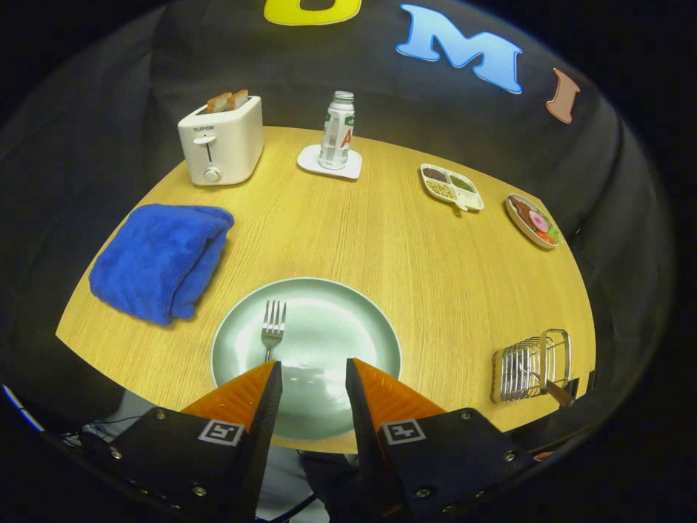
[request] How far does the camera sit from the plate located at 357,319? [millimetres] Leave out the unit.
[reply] 269
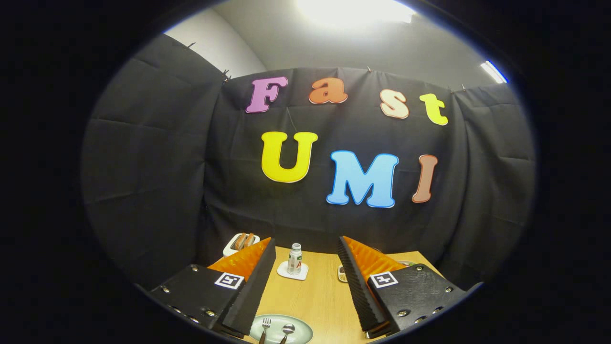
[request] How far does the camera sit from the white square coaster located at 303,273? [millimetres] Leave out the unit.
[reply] 544
